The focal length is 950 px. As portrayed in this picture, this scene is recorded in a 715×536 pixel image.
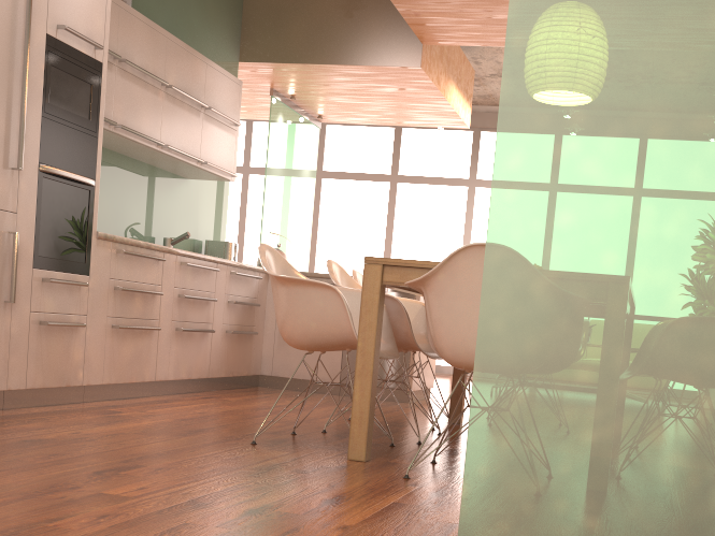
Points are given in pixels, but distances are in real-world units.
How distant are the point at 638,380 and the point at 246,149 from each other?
37.2 ft

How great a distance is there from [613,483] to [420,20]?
5685 millimetres

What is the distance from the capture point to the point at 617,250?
2.10 meters

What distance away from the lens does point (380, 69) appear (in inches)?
316

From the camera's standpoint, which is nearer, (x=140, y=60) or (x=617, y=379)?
(x=617, y=379)

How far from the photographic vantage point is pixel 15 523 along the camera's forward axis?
2234 mm

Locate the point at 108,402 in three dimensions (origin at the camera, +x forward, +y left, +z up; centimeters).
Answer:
(518, 135, -73)

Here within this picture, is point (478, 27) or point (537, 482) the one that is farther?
point (478, 27)

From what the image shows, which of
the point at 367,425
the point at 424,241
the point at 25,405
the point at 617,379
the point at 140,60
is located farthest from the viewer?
the point at 424,241

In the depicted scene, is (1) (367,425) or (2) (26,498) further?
(1) (367,425)

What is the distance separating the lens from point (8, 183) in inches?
175

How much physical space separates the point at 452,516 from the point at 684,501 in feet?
2.91

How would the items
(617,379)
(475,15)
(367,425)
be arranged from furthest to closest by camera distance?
(475,15) → (367,425) → (617,379)

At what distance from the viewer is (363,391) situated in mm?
3738

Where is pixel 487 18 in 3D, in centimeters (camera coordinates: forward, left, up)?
(705, -94, 176)

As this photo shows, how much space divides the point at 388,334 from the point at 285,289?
62 cm

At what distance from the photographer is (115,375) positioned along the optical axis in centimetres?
532

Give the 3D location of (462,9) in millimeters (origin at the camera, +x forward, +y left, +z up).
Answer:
(6911, -744, 1785)

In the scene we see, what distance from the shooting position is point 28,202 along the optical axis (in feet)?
15.0

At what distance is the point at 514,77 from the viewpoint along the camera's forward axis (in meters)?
2.20

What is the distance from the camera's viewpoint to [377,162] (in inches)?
493

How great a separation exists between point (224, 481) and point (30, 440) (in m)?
0.95

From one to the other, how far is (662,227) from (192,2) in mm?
6034
